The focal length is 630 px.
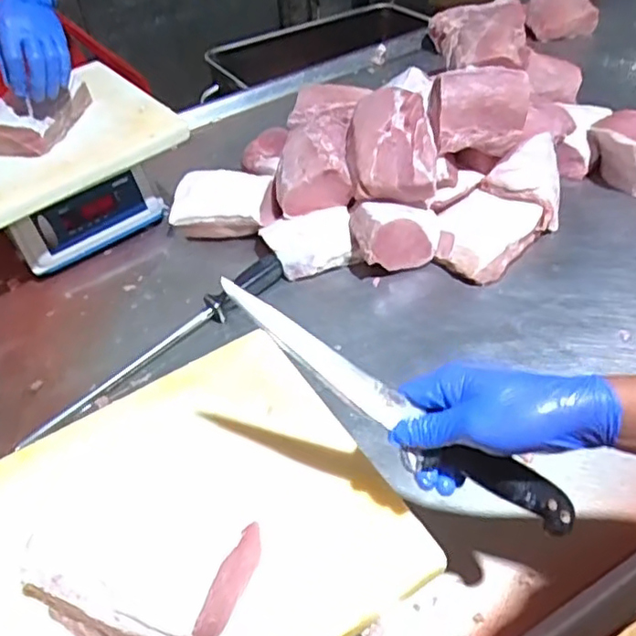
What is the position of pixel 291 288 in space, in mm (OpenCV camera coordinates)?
(-37, -43, 908)

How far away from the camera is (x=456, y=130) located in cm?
91.4

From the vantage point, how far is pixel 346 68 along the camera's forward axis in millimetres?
1448

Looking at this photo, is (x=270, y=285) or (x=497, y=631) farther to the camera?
(x=270, y=285)

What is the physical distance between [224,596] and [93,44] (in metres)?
1.401

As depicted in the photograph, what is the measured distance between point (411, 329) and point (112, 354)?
1.336 feet

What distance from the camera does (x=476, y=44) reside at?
121.2cm

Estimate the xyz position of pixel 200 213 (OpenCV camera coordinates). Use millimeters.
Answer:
(-185, -165, 1000)

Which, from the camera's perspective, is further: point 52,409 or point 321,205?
point 321,205

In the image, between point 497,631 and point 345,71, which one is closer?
point 497,631

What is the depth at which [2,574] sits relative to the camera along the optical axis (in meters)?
0.511

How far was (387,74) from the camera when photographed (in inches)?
56.05

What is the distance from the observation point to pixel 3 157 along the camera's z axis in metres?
0.963

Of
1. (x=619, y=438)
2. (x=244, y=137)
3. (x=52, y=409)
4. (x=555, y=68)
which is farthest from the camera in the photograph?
(x=244, y=137)

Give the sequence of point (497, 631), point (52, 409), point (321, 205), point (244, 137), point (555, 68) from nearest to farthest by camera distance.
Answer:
point (497, 631)
point (52, 409)
point (321, 205)
point (555, 68)
point (244, 137)

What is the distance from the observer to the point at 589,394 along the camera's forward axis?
1.330 ft

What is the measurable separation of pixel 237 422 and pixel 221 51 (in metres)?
1.702

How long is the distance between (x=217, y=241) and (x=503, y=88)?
1.614ft

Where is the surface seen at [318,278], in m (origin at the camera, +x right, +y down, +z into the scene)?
(0.001, -0.059, 0.934)

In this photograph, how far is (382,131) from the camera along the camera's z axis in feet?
3.017

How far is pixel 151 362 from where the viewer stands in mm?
839

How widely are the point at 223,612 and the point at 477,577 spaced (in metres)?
0.279

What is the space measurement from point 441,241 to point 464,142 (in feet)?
0.503
